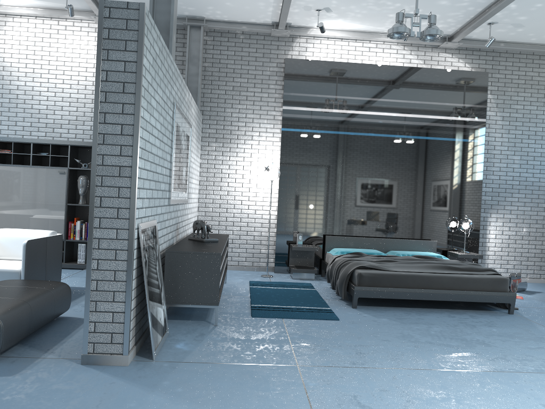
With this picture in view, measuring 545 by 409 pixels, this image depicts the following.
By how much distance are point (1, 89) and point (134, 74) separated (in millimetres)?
5548

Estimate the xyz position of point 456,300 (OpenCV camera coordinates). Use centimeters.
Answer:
(212, 111, 545)

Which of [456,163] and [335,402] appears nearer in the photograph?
[335,402]

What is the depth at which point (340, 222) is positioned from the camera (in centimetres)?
774

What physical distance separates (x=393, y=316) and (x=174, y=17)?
385cm

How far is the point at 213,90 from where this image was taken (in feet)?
25.4

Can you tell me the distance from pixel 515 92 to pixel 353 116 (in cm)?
288

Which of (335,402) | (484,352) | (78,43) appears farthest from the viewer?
(78,43)

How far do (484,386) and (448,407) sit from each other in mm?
529

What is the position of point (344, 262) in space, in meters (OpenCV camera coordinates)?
(0.92, 0.75, 6.08)

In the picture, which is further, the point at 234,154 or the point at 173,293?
the point at 234,154

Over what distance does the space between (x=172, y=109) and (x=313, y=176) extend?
3510 millimetres

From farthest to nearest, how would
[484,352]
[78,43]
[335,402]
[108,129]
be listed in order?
1. [78,43]
2. [484,352]
3. [108,129]
4. [335,402]

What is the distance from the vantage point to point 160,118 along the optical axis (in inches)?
160

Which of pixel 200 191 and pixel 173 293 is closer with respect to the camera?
pixel 173 293

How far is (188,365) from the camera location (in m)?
3.33

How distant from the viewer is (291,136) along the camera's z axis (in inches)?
302

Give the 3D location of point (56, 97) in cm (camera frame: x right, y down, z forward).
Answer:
(-348, -172, 759)

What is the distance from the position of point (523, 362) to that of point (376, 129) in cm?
472

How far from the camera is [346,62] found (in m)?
7.71

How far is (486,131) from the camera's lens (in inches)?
316

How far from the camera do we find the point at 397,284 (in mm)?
5441

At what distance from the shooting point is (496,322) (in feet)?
16.7
